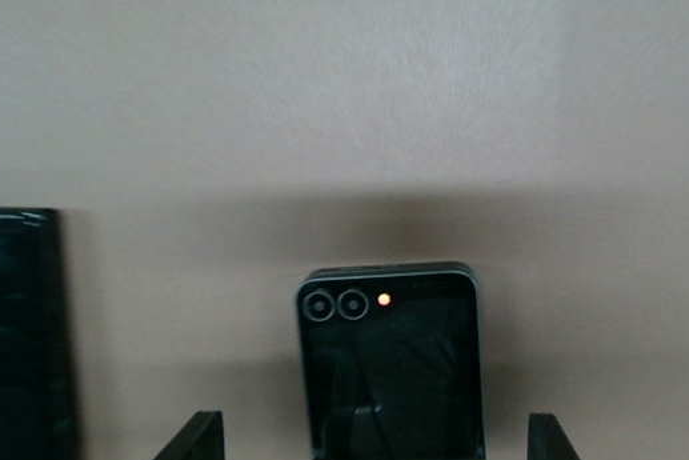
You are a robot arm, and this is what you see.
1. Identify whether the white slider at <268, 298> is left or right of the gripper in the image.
No white slider in this image.
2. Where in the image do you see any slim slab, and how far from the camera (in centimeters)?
<19, 358>, 20.9cm
